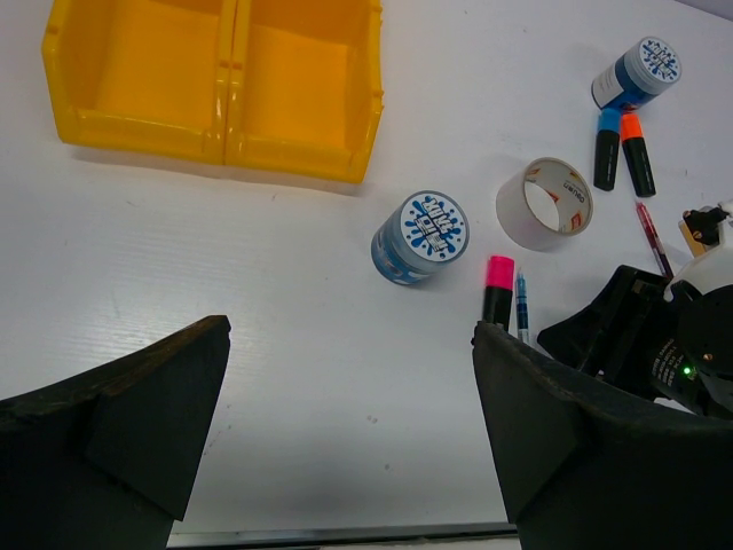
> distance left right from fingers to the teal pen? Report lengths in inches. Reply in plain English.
To be in line with the teal pen, the fingertips should slide 6.2 inches right.
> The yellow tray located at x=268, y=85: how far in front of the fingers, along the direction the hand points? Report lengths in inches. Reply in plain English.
Measured along the approach axis, the fingertips are short of the yellow tray by 12.9 inches.
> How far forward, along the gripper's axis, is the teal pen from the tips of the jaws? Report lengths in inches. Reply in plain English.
Along the tool axis, the teal pen sits beyond the tool tip by 6.8 inches.
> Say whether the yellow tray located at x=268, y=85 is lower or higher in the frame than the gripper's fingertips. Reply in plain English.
In the frame, the yellow tray located at x=268, y=85 appears higher than the gripper's fingertips.
